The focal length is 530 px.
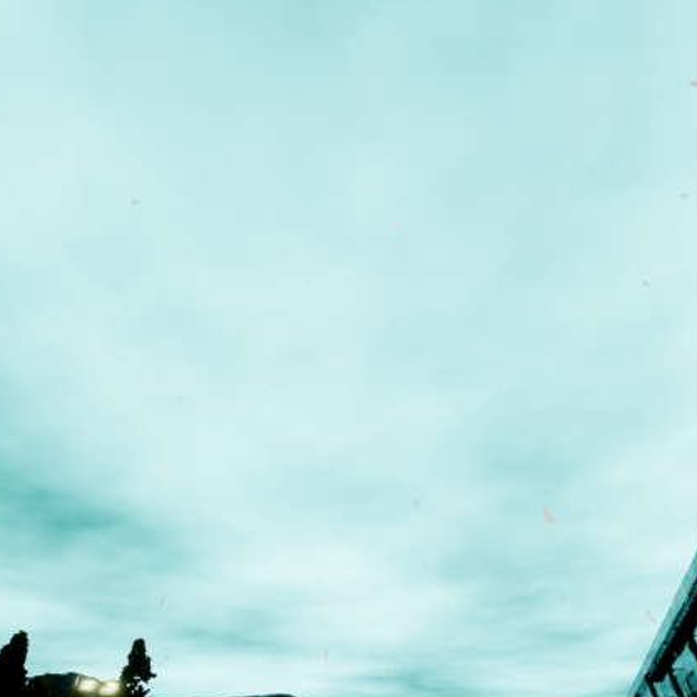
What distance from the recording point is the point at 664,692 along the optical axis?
5429 cm

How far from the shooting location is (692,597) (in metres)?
35.5

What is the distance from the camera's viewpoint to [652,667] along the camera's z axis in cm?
4919

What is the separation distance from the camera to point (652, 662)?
170 ft

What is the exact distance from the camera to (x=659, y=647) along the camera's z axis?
4810 cm
